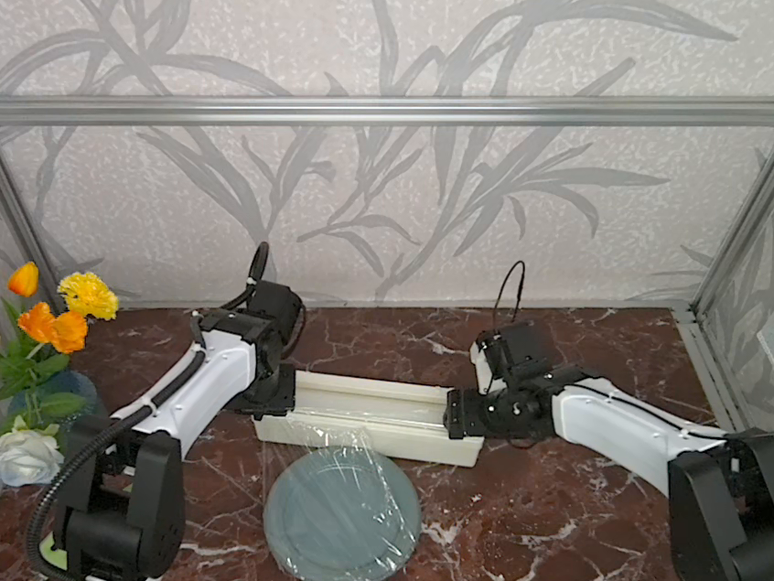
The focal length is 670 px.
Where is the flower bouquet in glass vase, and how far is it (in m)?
(32, 370), 0.854 m
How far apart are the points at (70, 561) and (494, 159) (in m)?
0.827
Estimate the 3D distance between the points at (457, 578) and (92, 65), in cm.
86.2
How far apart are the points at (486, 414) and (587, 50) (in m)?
0.519
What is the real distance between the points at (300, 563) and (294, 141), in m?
0.616
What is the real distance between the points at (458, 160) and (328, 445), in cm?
48.7
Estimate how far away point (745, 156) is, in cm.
104.3
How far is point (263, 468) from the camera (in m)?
1.015
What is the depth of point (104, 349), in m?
1.173
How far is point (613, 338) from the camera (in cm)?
118.9
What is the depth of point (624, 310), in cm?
124.5
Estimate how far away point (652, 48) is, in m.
0.920
